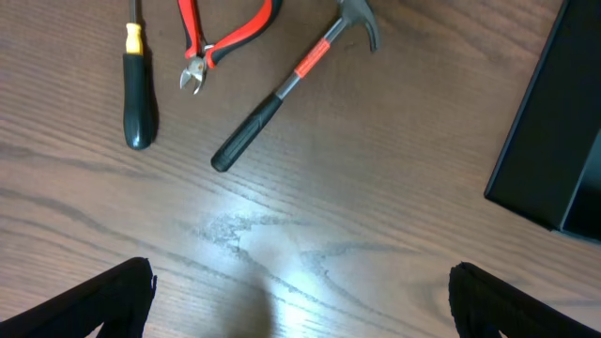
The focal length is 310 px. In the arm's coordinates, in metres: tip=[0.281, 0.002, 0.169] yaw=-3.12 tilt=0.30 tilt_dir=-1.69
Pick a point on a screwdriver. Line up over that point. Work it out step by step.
Screwdriver: at (138, 118)
Where the gripper would land: (293, 174)
Offset right in the picture ≈ -0.125 m
Offset up in the picture ≈ 0.049 m
Picture right, in the arm's axes = (cos(yaw), sin(yaw)) = (cos(-3.12), sin(-3.12)) = (-1.000, -0.022)
Picture up, in the arm's axes = (-sin(yaw), cos(yaw)) = (0.022, -1.000)
Move = offset right · picture right + offset up · picture up = -0.125 · (-1.000, -0.022) + 0.049 · (0.022, -1.000) = (0.126, -0.046) m
Goal = tip + move = (0.281, 0.002) + (0.126, -0.046) = (0.407, -0.044) m
Length of the move = √(0.126² + (-0.046)²) = 0.134 m
Lined up before moving (within 0.02 m)? 0.134 ≥ 0.02, so no
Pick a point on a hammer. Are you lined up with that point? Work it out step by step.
Hammer: at (351, 17)
Where the gripper would land: (293, 174)
Offset right in the picture ≈ 0.046 m
Offset up in the picture ≈ 0.130 m
Picture right, in the arm's axes = (cos(yaw), sin(yaw)) = (cos(-3.12), sin(-3.12)) = (-1.000, -0.022)
Picture up, in the arm's axes = (-sin(yaw), cos(yaw)) = (0.022, -1.000)
Move = offset right · picture right + offset up · picture up = 0.046 · (-1.000, -0.022) + 0.130 · (0.022, -1.000) = (-0.043, -0.131) m
Goal = tip + move = (0.281, 0.002) + (-0.043, -0.131) = (0.238, -0.129) m
Length of the move = √((-0.043)² + (-0.131)²) = 0.138 m
Lined up (within 0.02 m)? 0.138 ≥ 0.02, so no
